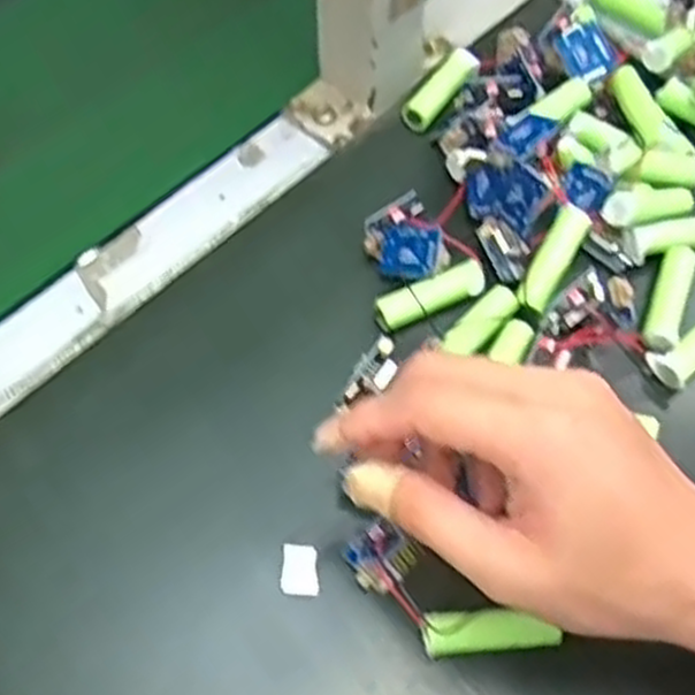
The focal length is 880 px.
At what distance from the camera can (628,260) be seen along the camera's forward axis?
41.5 cm

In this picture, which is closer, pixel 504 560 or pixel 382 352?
pixel 504 560

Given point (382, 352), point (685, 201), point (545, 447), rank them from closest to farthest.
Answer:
point (545, 447)
point (382, 352)
point (685, 201)

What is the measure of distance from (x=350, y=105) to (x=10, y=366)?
0.697ft

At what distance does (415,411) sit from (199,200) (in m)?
0.211

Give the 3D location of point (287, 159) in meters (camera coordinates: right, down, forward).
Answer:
(-0.030, -0.094, 0.447)

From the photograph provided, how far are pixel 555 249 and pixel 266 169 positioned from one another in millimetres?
147

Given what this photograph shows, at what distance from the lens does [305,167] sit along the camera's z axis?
44.4 cm

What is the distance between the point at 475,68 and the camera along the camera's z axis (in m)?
0.460

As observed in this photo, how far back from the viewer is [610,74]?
17.70 inches

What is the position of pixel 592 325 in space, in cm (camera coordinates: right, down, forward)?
(10.5, -0.9, 38.4)

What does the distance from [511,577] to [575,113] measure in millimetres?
267

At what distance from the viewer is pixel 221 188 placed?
0.441 m

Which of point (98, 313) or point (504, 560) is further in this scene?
point (98, 313)

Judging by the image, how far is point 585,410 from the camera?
0.872 ft

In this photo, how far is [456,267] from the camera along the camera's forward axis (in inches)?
15.67

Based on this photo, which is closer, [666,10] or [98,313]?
[98,313]

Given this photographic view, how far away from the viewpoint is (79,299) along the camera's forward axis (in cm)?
40.4

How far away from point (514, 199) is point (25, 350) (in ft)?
0.756

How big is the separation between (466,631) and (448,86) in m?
0.270

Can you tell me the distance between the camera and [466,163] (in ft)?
1.347

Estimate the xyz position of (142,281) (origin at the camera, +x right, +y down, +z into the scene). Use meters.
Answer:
(-0.096, -0.031, 0.412)

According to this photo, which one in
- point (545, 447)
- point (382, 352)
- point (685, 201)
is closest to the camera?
point (545, 447)
